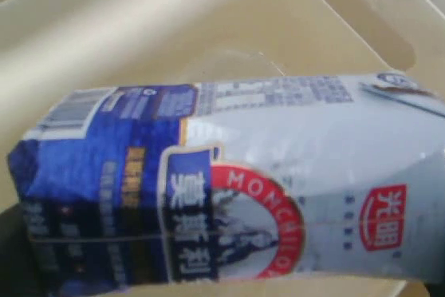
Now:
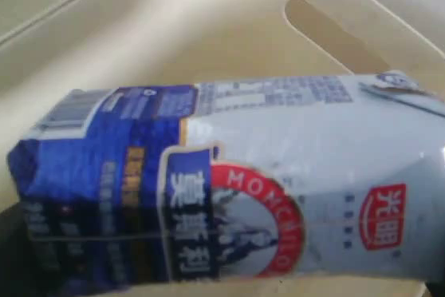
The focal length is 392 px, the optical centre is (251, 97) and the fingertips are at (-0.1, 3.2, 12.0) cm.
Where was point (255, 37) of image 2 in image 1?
[283, 7]
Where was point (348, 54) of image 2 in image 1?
[373, 33]
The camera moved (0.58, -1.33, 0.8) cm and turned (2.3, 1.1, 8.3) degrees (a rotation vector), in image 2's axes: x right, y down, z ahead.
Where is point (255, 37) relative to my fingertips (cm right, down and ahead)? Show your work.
In image 1: (283, 7)
Lens distortion: small
Without the rotation = (283, 7) rotated by (-2.3, -1.1, -8.3) degrees = (263, 20)
Disparity in y = 20 - 37 = -17 px
Pixels from centre = 20 - 97 = -77 px
Depth = (focal length * move down - pixels from centre * move ahead) / disparity = (392 * (-1.33) - (-77) * 0.8) / (-17) = (-521.36 - (-61.6)) / (-17) = -459.76 / (-17) = 27.0 cm
Right of the camera = (x - centre x) * depth / focal length = (255 - 251) * 27.0 / 392 = 0.3 cm
Down from the camera = (y - centre y) * depth / focal length = (37 - 97) * 27.0 / 392 = -4.1 cm
From the fingertips = (right, down, depth) - fingertips = (0.3, -4.1, 27.0) - (-0.1, 3.2, 12.0) = (0.4, -7.3, 15.0) cm
Between the fingers? no
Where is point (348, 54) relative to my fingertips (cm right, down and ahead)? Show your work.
In image 1: (373, 33)
Lens distortion: small
Without the rotation = (373, 33) rotated by (-2.3, -1.1, -8.3) degrees = (355, 33)
Disparity in y = 33 - 54 = -21 px
Pixels from centre = 33 - 97 = -64 px
Depth = (focal length * move down - pixels from centre * move ahead) / disparity = (392 * (-1.33) - (-64) * 0.8) / (-21) = (-521.36 - (-51.2)) / (-21) = -470.16 / (-21) = 22.4 cm
Right of the camera = (x - centre x) * depth / focal length = (348 - 251) * 22.4 / 392 = 5.5 cm
Down from the camera = (y - centre y) * depth / focal length = (54 - 97) * 22.4 / 392 = -2.5 cm
From the fingertips = (right, down, depth) - fingertips = (5.5, -2.5, 22.4) - (-0.1, 3.2, 12.0) = (5.6, -5.7, 10.4) cm
Between the fingers? no
